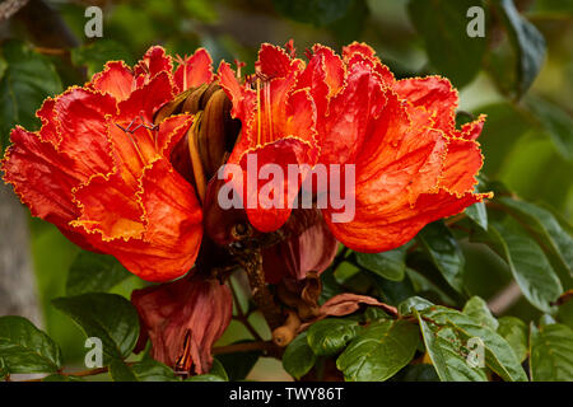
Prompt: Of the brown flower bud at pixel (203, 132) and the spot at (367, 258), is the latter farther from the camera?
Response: yep

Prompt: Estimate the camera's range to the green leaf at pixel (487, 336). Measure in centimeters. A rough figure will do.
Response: The camera is 51 cm from the green leaf at pixel (487, 336).

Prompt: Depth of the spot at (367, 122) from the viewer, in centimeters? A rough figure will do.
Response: It's 49 cm away.

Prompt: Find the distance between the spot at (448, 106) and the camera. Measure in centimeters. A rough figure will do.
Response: Roughly 53 cm from the viewpoint.

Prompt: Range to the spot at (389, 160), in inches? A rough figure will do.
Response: The spot at (389, 160) sits about 19 in away.

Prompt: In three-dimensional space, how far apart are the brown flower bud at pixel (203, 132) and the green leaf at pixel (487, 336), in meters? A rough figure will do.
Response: About 0.17 m apart.

